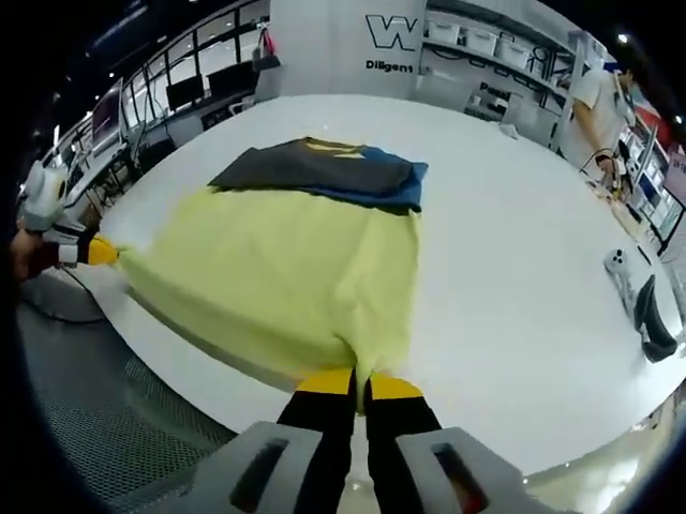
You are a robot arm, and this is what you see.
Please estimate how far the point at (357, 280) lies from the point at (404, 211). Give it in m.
0.112 meters
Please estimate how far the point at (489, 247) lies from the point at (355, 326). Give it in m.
0.187 meters
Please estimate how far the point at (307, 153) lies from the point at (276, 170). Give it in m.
0.075 meters
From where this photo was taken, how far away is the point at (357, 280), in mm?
199 millimeters
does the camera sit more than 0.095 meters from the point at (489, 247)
yep
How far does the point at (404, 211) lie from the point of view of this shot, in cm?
25.7 centimeters
